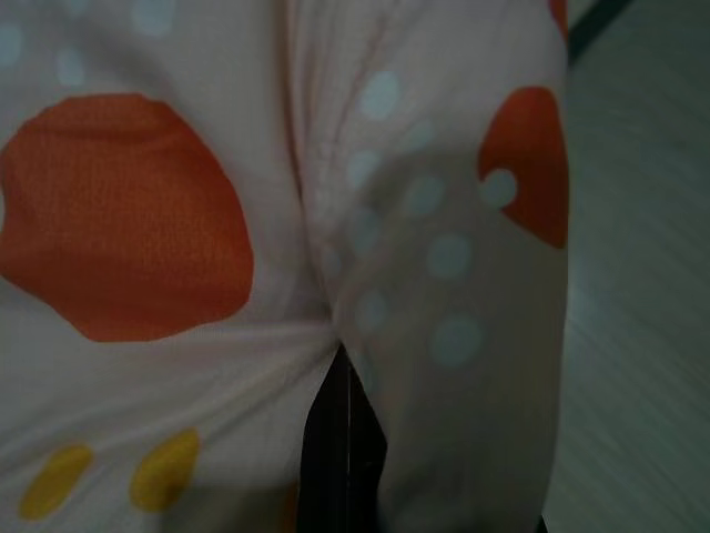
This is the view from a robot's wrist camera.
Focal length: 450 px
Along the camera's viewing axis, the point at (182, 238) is 8.9cm out.
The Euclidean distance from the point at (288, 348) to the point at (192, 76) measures 6.0cm.
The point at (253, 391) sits 9.9cm from the camera.
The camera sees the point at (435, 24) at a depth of 7.1cm.
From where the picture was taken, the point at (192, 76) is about 8.9cm away.
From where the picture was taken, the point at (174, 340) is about 10.1cm away.
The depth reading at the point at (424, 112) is 7.2cm.
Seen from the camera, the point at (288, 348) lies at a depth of 10.0cm.
